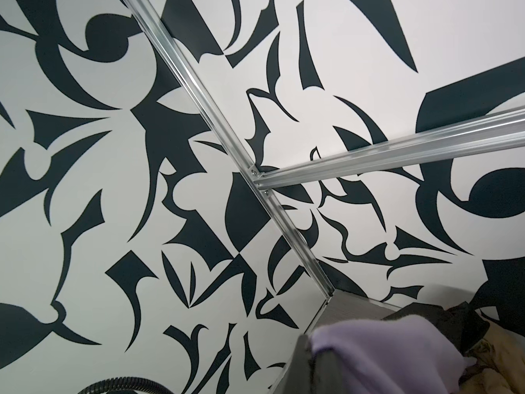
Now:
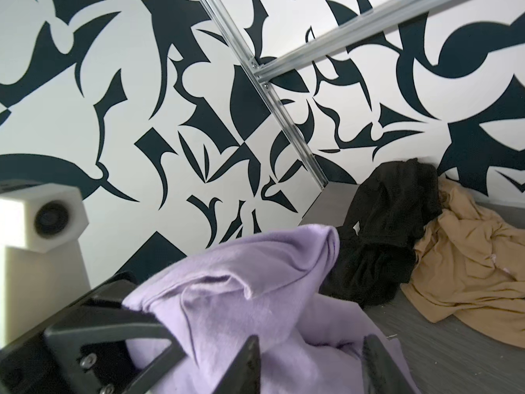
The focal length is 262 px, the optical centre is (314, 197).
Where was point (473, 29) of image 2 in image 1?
[514, 174]
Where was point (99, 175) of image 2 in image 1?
[53, 317]
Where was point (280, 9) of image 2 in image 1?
[283, 128]
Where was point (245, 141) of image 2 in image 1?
[240, 252]
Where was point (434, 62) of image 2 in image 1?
[464, 199]
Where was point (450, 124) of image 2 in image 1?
[485, 261]
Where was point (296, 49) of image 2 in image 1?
[300, 166]
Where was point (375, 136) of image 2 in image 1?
[390, 256]
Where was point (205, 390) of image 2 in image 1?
out of view
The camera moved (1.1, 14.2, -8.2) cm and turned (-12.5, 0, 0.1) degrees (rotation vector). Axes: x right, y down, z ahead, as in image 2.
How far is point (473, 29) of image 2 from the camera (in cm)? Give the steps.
In image 1: (514, 174)
Lens distortion: small, but non-square pixels can throw off triangulation
Depth by eye ≈ 40.4 cm
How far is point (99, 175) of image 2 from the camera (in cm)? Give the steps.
In image 1: (53, 317)
Lens distortion: small, but non-square pixels can throw off triangulation
Depth by eye ≈ 58.3 cm
